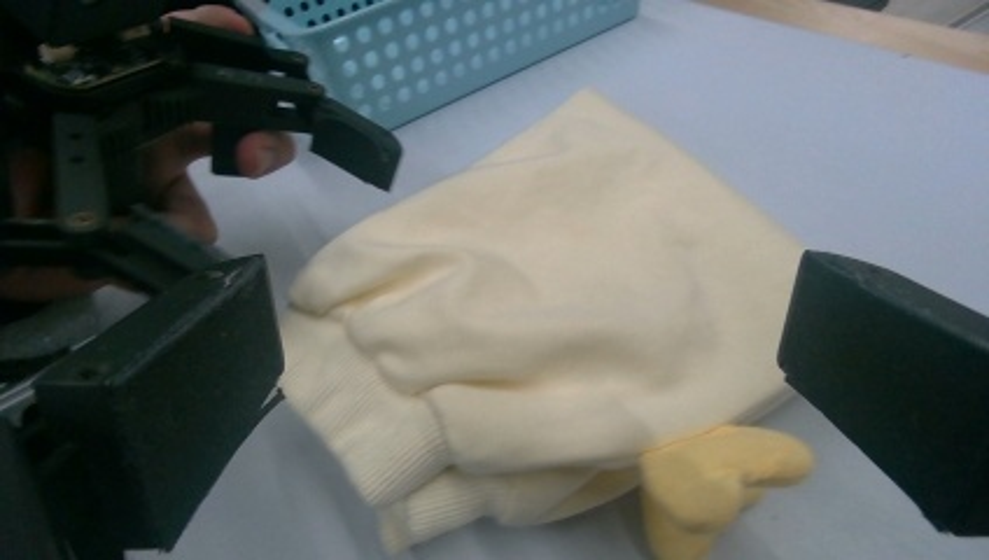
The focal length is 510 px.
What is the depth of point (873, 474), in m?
0.167
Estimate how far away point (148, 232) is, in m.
0.136
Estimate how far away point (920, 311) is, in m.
0.067
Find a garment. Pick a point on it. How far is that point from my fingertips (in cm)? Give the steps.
Where the fingertips would meet: at (533, 309), depth: about 11.2 cm
Garment: at (584, 281), depth: about 17.3 cm
Ahead = object depth - fingertip depth = 17.3 - 11.2 = 6.1 cm
Right of the fingertips: about 2.2 cm
Down from the fingertips: about -0.6 cm
Total distance = sqrt(ahead^2 + right^2 + down^2) = sqrt(6.1^2 + 2.2^2 + (-0.6)^2) = 6.5 cm
